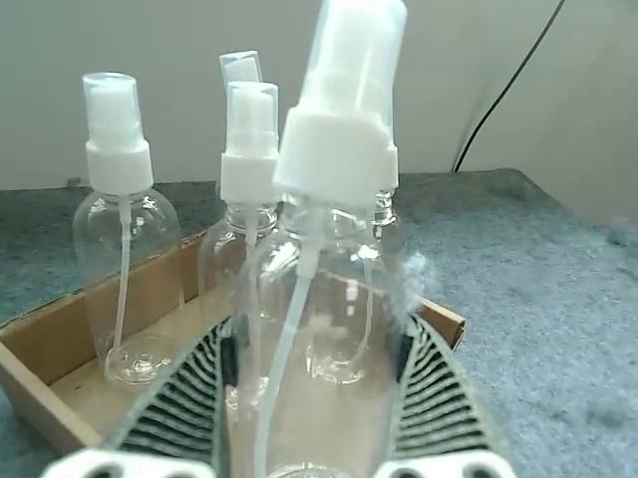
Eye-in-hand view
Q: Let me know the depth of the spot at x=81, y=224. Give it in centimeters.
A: 17.9 centimeters
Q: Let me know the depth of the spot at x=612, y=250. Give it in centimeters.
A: 40.7 centimeters
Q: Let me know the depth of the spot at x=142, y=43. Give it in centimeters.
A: 34.6 centimeters
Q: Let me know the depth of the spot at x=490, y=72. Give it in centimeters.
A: 47.5 centimeters
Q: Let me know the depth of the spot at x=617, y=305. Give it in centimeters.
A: 33.2 centimeters
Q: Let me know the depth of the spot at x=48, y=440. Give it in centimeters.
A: 18.7 centimeters
